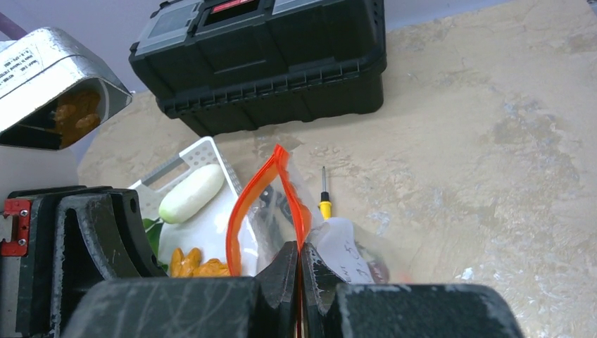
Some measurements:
1. Roughly how far is the spot at pixel (469, 270) from the spot at pixel (374, 163) in the actual scene? Use a full sentence.
The distance separating the spot at pixel (469, 270) and the spot at pixel (374, 163) is roughly 197 mm.
2. Roughly how far is the spot at pixel (537, 144) from the spot at pixel (419, 89) in the actual scene? Reply in plain English.
Straight-line distance, the spot at pixel (537, 144) to the spot at pixel (419, 89): 196 mm.
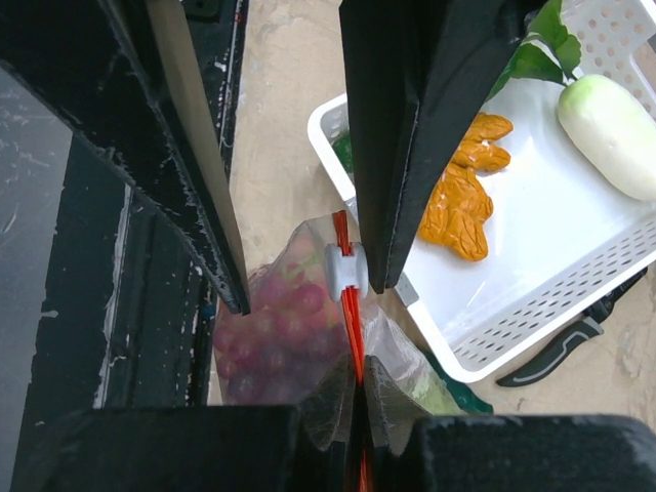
3. Roughly how far is the spot at pixel (63, 137) from the spot at pixel (437, 238) in the actual scene? Use a full sentence.
The distance separating the spot at pixel (63, 137) and the spot at pixel (437, 238) is roughly 307 mm.
4. Roughly how far is the spot at pixel (324, 76) from the spot at pixel (629, 39) in the actual scene? Reply in plain English.
Straight-line distance, the spot at pixel (324, 76) to the spot at pixel (629, 39): 258 mm.
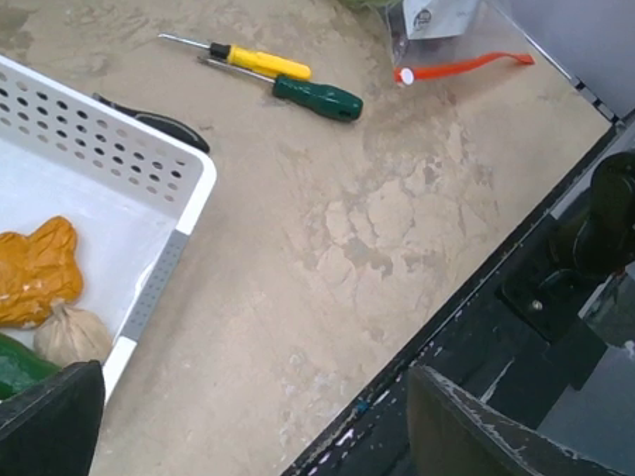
5. Roughly how far is the spot at pixel (275, 171) from the spot at pixel (118, 6) in the actual scene? Use a full sentence.
The distance separating the spot at pixel (275, 171) and the spot at pixel (118, 6) is roughly 217 mm.
6. Roughly how far is the spot at pixel (82, 64) from the spot at pixel (62, 407) in the actual scene? Reply in plain English.
Straight-line distance, the spot at pixel (82, 64) to the spot at pixel (62, 407): 474 mm.
